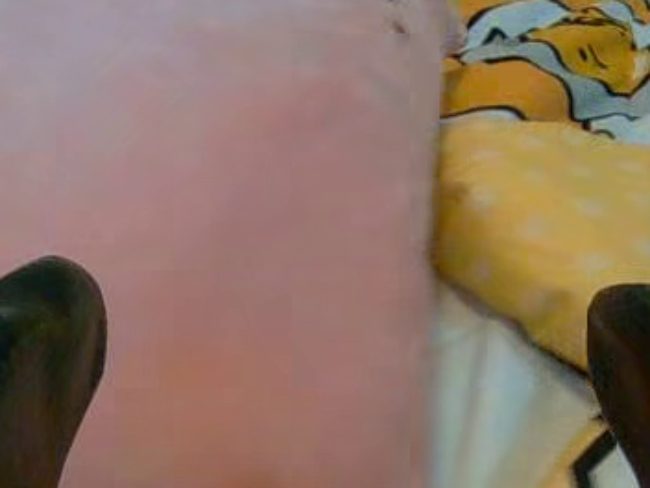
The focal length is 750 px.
Q: Who's farther from the camera here, pixel column 394, row 481 or pixel column 327, row 193? Answer in a sentence.
A: In this photo, of pixel column 394, row 481 and pixel column 327, row 193, the more distant one is pixel column 327, row 193.
Q: distance between pixel column 283, row 357 and pixel column 17, row 28? Answer in a sentence.
A: The distance separating pixel column 283, row 357 and pixel column 17, row 28 is roughly 13.1 centimetres.
Q: Please compute the straight-line distance between pixel column 370, row 372 and pixel column 327, row 193. Answer in a sentence.
A: The distance of pixel column 370, row 372 from pixel column 327, row 193 is about 5.2 centimetres.
Q: Does pixel column 17, row 28 lie farther from the camera than pixel column 244, row 426?
A: Yes.
Q: Which is closer to the camera if you compare pixel column 370, row 372 and pixel column 240, row 464? Answer in a sentence.
A: Of pixel column 370, row 372 and pixel column 240, row 464, the shallower in depth is pixel column 240, row 464.
Q: How far would I have to move to get from pixel column 394, row 481 to pixel column 244, row 426 in a straight line? Answer in a sentence.
A: The direct distance between pixel column 394, row 481 and pixel column 244, row 426 works out to 3.9 centimetres.
Q: How far does pixel column 283, row 357 lie from the point of view of this shot? Answer in a sentence.
A: From the lens, pixel column 283, row 357 is about 17.0 centimetres away.
